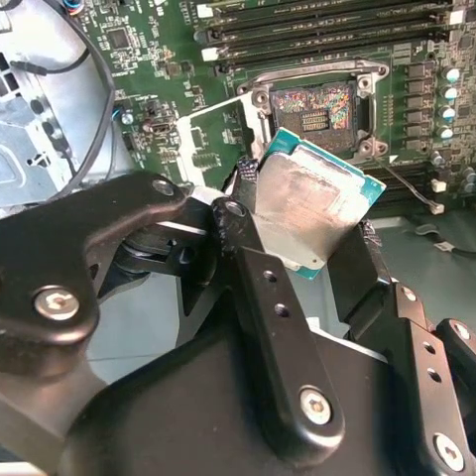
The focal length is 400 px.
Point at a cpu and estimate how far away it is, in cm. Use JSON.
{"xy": [306, 203], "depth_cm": 14.2}
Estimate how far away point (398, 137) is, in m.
0.288
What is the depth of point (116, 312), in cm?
28.8
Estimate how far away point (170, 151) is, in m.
0.299
